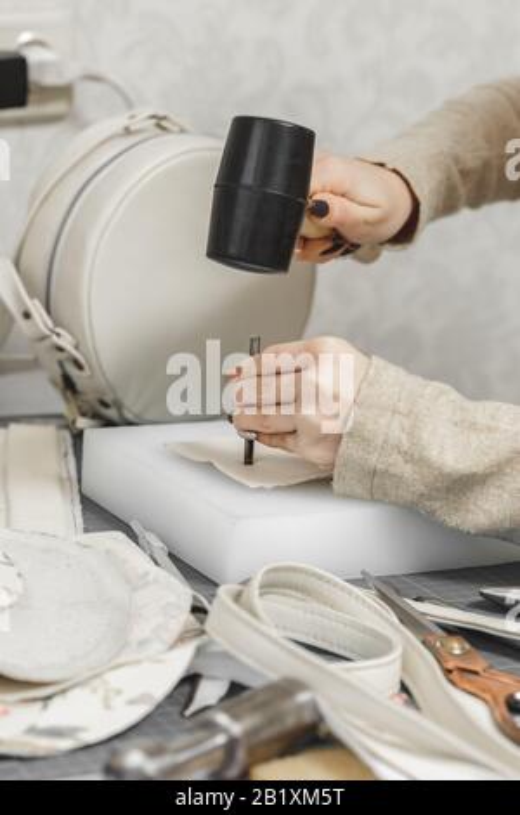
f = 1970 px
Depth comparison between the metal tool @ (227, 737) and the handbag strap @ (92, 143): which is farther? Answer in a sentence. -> The handbag strap is farther.
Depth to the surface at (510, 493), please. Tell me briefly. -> About 1.40 meters.
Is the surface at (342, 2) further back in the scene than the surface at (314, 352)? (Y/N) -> Y
